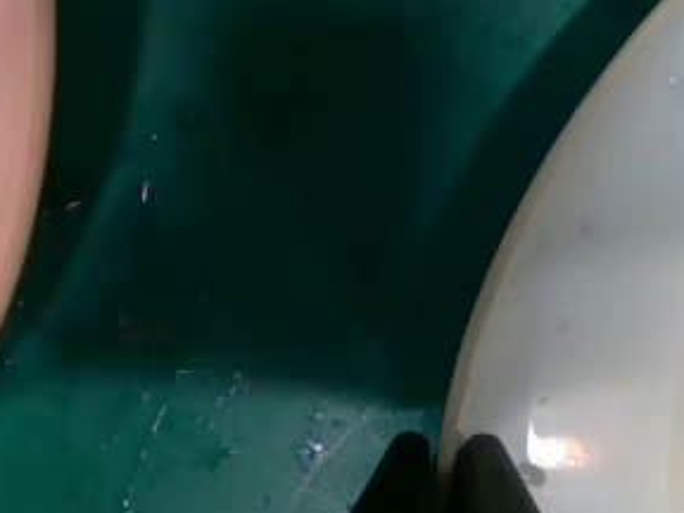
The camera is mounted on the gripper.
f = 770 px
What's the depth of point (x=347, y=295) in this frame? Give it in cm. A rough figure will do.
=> 10 centimetres
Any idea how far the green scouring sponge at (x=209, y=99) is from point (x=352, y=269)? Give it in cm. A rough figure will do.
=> can't see any green scouring sponge
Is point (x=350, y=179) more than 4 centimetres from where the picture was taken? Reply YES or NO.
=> YES
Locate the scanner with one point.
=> not in view
